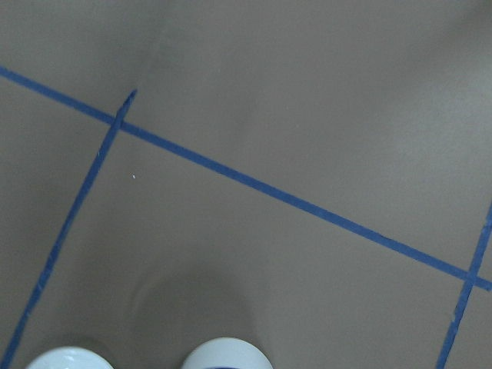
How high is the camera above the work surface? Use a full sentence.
The camera is 0.370 metres above the work surface.
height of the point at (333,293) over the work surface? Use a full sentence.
Measured up from the work surface, the point at (333,293) is at 0.000 metres.
